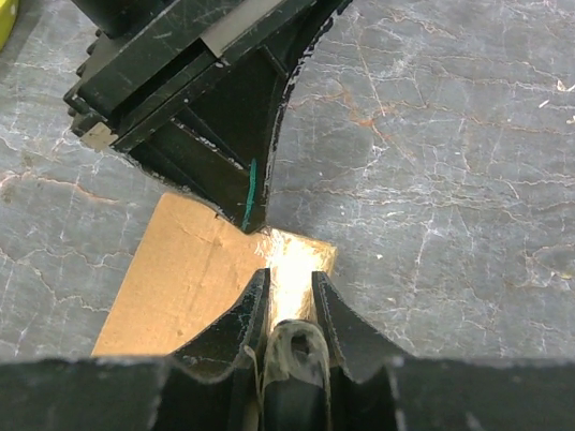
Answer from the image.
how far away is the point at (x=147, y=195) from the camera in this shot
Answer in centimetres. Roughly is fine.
27 cm, roughly.
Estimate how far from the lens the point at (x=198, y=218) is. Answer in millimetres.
About 217 mm from the camera.
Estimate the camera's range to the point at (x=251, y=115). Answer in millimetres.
About 159 mm.
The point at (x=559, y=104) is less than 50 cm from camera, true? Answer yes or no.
Yes
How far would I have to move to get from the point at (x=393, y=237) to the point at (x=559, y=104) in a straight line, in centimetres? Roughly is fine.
Best guess: 14 cm.
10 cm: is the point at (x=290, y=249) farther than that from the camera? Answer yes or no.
Yes
